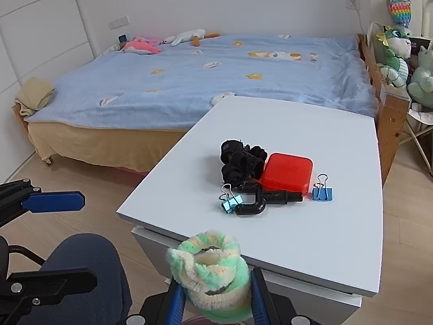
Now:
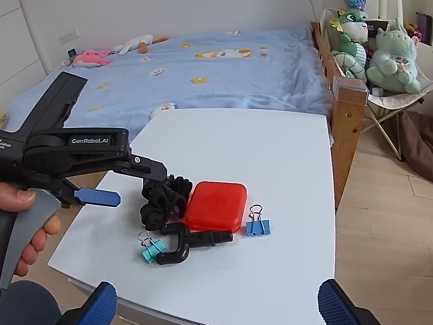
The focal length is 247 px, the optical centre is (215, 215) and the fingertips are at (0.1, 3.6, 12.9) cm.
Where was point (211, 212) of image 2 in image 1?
[284, 176]
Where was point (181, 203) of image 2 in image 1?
[259, 166]
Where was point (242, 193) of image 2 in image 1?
[310, 166]
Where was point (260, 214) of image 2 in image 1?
[325, 183]
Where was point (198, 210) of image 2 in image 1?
[273, 174]
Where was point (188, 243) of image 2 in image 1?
[265, 198]
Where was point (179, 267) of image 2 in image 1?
[255, 218]
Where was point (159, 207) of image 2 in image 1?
[240, 167]
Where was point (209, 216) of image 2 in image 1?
[283, 179]
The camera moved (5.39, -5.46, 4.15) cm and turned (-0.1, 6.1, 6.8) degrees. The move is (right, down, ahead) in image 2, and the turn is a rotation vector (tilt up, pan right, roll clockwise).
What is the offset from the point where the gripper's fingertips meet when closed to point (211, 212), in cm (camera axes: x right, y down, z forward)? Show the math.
Same point in image 1: (284, 176)
Lens distortion: small
Without the rotation = (284, 176) rotated by (0.1, -6.1, -6.8) degrees = (251, 170)
Shift in y = 170 - 212 = -42 px
Pixels from centre = 170 - 215 = -45 px
Depth = (focal length × move down - pixels from centre × move ahead) / shift = (247 × (-5.46) - (-45) × 4.15) / (-42) = (-1348.62 - (-186.75)) / (-42) = -1161.87 / (-42) = 27.7 cm
Right of the camera = (x - centre x) × depth / focal length = (211 - 215) × 27.7 / 247 = -0.4 cm
Down from the camera = (y - centre y) × depth / focal length = (212 - 215) × 27.7 / 247 = -0.3 cm
Offset = (right, down, depth) - fingertips = (-0.4, -0.3, 27.7) - (0.1, 3.6, 12.9) = (-0.5, -3.9, 14.8) cm
If I closed now, would that point be between the fingertips? no
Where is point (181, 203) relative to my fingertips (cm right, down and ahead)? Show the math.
Same point in image 1: (259, 166)
Lens distortion: small
Without the rotation = (259, 166) rotated by (0.1, -6.1, -6.8) degrees = (226, 163)
Shift in x = 226 - 181 = 45 px
Pixels from centre = 226 - 215 = 11 px
Depth = (focal length × move right - pixels from centre × move ahead) / shift = (247 × 5.39 - 11 × 4.15) / 45 = (1331.33 - 45.65) / 45 = 1285.68 / 45 = 28.6 cm
Right of the camera = (x - centre x) × depth / focal length = (181 - 215) × 28.6 / 247 = -3.9 cm
Down from the camera = (y - centre y) × depth / focal length = (203 - 215) × 28.6 / 247 = -1.4 cm
Offset = (right, down, depth) - fingertips = (-3.9, -1.4, 28.6) - (0.1, 3.6, 12.9) = (-4.0, -5.0, 15.7) cm
If I closed now, would that point be between the fingertips? no
